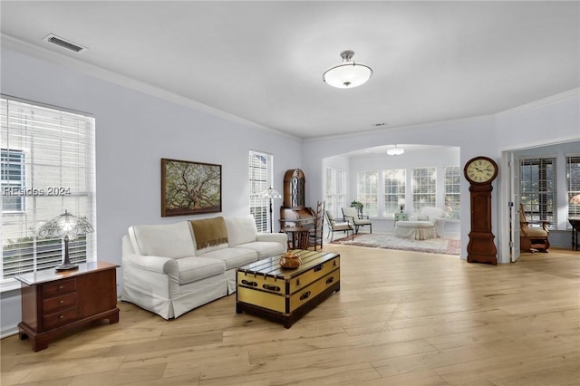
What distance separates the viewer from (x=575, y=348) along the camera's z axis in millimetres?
2379

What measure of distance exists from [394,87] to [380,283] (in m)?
2.73

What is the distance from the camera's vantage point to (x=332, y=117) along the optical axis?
5371 millimetres

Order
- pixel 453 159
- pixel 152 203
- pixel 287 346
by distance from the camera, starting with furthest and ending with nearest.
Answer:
pixel 453 159 > pixel 152 203 > pixel 287 346

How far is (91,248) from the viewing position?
130 inches

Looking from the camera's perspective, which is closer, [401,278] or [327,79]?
[327,79]

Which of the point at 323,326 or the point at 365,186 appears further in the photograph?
the point at 365,186

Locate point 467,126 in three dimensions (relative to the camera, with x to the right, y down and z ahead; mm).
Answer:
(3411, -1283, 5547)

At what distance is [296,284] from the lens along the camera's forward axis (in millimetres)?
2902

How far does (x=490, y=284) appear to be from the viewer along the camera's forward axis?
406 centimetres

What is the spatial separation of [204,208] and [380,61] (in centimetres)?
324

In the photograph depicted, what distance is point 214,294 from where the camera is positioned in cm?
348

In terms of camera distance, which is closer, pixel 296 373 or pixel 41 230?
pixel 296 373

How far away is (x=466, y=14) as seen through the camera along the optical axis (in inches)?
90.7

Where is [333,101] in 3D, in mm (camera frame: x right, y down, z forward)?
(667, -1424, 4461)

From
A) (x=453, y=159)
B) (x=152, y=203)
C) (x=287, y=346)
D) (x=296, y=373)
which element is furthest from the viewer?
(x=453, y=159)

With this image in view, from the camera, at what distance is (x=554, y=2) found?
216 centimetres

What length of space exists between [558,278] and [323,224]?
4562mm

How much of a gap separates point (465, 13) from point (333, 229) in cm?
600

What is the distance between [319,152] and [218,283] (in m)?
4.52

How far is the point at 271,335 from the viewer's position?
2.64 meters

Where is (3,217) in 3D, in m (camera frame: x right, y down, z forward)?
(-2.67, 0.23, 2.68)

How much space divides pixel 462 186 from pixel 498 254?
4.54 ft
